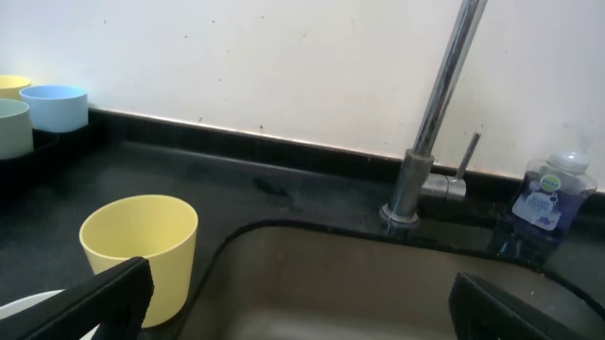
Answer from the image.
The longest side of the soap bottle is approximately 13 cm.
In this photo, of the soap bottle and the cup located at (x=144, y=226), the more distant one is the soap bottle.
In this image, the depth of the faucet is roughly 39 cm.
